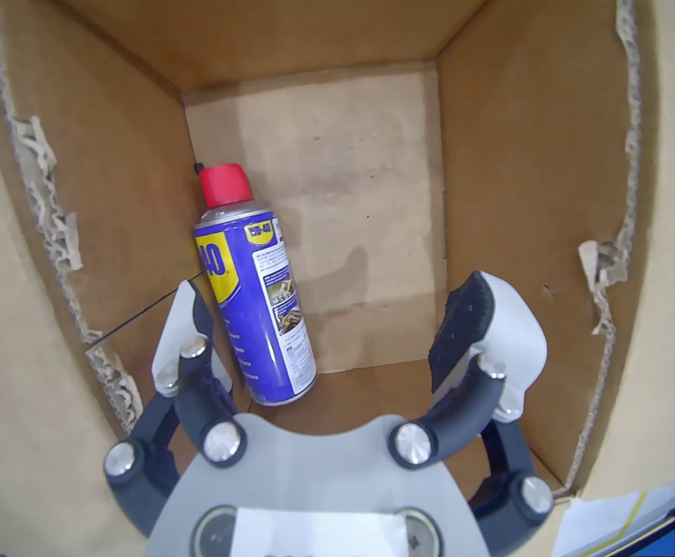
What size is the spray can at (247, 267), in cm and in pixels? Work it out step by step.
Actual size ≈ 19.3 cm
Opposite edges: (217, 166), (288, 403)
Size in the image = √((288 - 217)² + (403 - 166)²) = 247 px
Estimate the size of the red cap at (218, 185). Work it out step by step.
Actual size ≈ 3.3 cm
Opposite edges: (202, 189), (247, 179)
Size in the image = √((247 - 202)² + (189 - 179)²) = 46 px
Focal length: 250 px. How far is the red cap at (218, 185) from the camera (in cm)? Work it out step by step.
Distance = focal length · actual size / size in the image = 250 · 3.3 / 46 = 17.9 cm
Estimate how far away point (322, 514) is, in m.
0.044
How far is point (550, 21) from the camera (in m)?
0.099
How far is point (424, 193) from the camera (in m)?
0.228
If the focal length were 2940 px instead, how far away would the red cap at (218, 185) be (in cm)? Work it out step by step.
Distance = focal length · actual size / size in the image = 2940 · 3.3 / 46 = 210.9 cm
